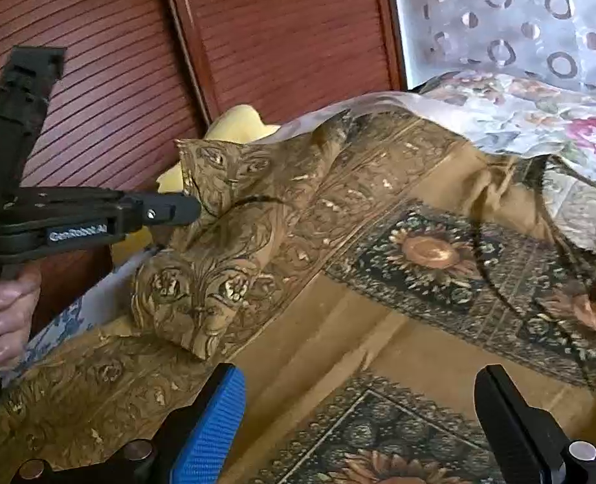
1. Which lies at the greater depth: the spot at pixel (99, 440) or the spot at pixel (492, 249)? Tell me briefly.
The spot at pixel (492, 249) is further.
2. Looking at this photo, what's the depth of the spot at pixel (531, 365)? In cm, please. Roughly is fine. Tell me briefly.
Approximately 15 cm.
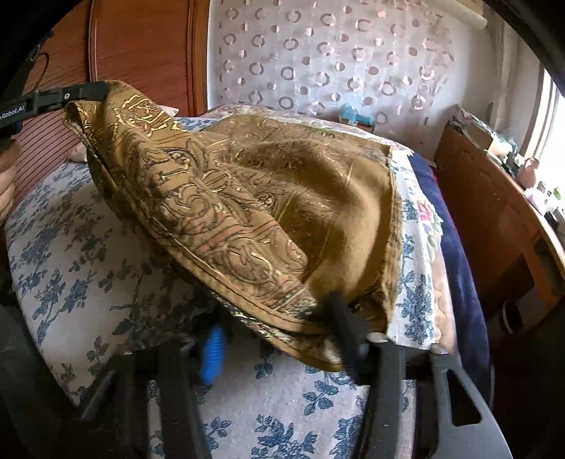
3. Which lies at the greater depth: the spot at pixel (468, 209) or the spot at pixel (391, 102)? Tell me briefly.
The spot at pixel (391, 102) is further.
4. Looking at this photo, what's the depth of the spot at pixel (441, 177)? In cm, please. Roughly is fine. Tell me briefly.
Approximately 147 cm.
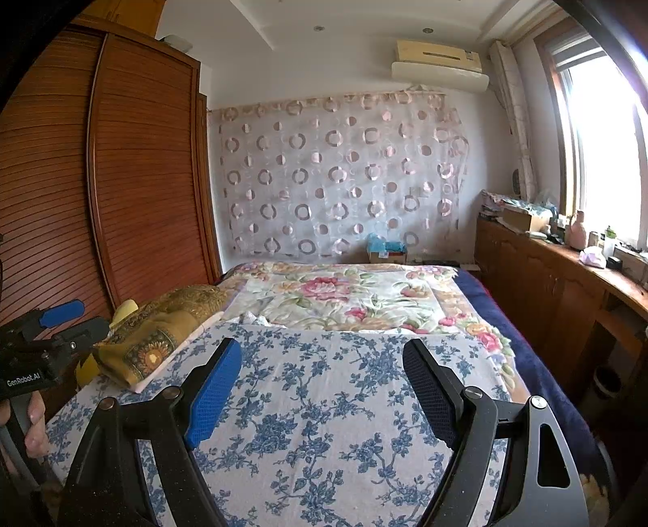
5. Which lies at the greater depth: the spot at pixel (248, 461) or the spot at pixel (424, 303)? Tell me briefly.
The spot at pixel (424, 303) is further.
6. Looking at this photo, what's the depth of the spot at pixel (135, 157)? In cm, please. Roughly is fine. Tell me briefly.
Approximately 72 cm.
